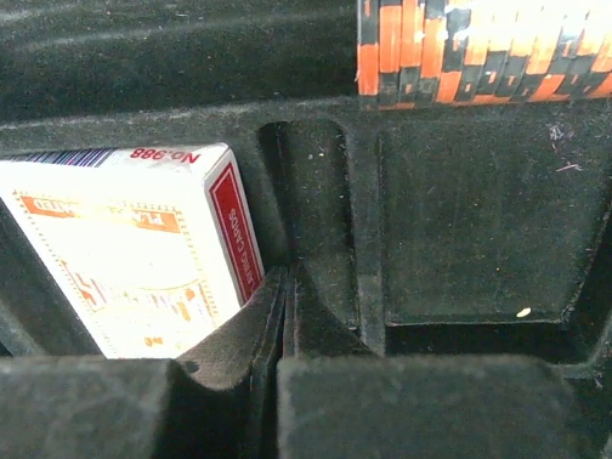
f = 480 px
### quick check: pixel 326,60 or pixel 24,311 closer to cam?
Pixel 326,60 is nearer the lens.

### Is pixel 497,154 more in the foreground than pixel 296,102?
No

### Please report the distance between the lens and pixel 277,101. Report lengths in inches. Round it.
About 4 inches.

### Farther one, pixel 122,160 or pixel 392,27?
I think pixel 122,160.

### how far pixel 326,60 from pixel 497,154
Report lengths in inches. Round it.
Around 2 inches.

